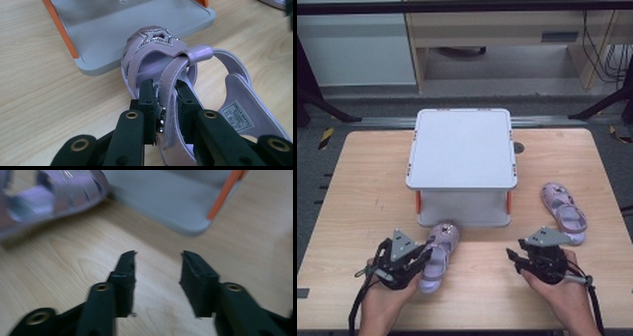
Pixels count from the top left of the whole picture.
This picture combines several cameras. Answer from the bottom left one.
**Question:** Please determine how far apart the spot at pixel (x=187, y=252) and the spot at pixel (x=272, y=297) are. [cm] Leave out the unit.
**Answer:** 11.5

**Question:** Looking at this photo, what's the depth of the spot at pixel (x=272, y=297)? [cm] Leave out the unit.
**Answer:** 14.4

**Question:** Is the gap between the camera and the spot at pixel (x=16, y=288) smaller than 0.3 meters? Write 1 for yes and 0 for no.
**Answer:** 1

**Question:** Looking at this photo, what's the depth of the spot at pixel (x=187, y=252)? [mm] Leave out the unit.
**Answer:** 99

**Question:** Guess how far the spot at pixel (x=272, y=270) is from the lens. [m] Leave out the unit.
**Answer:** 0.160

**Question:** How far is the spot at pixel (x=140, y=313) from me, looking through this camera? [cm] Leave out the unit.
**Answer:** 14.0

